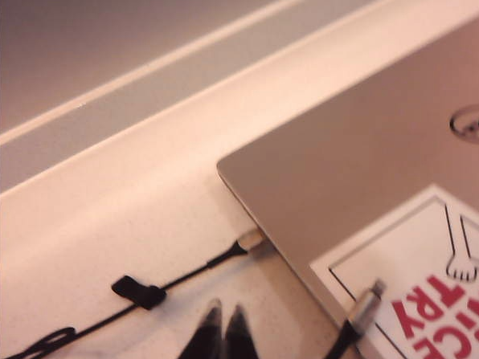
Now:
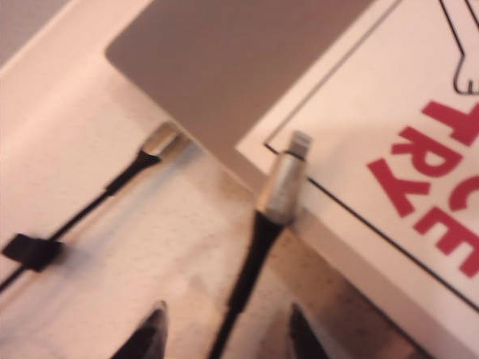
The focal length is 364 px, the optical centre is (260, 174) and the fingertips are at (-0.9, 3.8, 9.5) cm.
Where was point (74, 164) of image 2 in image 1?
[173, 233]
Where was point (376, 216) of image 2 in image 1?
[393, 335]
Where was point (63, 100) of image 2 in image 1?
[167, 180]
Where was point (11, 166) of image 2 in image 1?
[117, 219]
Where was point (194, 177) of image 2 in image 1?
[266, 270]
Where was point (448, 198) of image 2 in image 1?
[433, 335]
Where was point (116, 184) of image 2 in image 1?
[215, 261]
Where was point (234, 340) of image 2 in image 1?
out of view
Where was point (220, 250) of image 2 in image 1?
[280, 328]
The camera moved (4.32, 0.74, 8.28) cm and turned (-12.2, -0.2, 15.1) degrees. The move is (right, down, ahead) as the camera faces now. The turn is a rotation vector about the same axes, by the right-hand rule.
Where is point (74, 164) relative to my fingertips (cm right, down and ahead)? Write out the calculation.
Match in image 1: (173, 233)
Lens distortion: small
Corrected for the turn = (173, 233) rotated by (12.2, 0.2, -15.1) degrees = (184, 176)
Shift in x = 184 − 74 = 110 px
Pixels from centre = 184 − 260 = -76 px
Depth = (focal length × move right − pixels from centre × move ahead) / shift = (364 × 4.32 − (-76) × 8.28) / 110 = (1572.48 − (-629.28)) / 110 = 2201.76 / 110 = 20.0 cm
Right of the camera = (x − centre x) × depth / focal length = (74 − 260) × 20.0 / 364 = -10.2 cm
Down from the camera = (y − centre y) × depth / focal length = (164 − 174) × 20.0 / 364 = -0.5 cm
From the fingertips = (right, down, depth) − fingertips = (-10.2, -0.5, 20.0) − (-0.9, 3.8, 9.5) = (-9.3, -4.3, 10.5) cm
Would closing now pinch that exact spot? no
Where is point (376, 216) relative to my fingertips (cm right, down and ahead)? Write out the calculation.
Match in image 1: (393, 335)
Lens distortion: small
Corrected for the turn = (393, 335) rotated by (12.2, 0.2, -15.1) degrees = (412, 213)
Shift in x = 412 − 376 = 36 px
Pixels from centre = 412 − 260 = 152 px
Depth = (focal length × move right − pixels from centre × move ahead) / shift = (364 × 4.32 − 152 × 8.28) / 36 = (1572.48 − 1258.56) / 36 = 313.92 / 36 = 8.7 cm
Right of the camera = (x − centre x) × depth / focal length = (376 − 260) × 8.7 / 364 = 2.8 cm
Down from the camera = (y − centre y) × depth / focal length = (216 − 174) × 8.7 / 364 = 1.0 cm
From the fingertips = (right, down, depth) − fingertips = (2.8, 1.0, 8.7) − (-0.9, 3.8, 9.5) = (3.7, -2.8, -0.8) cm
Would closing now pinch that exact spot? no
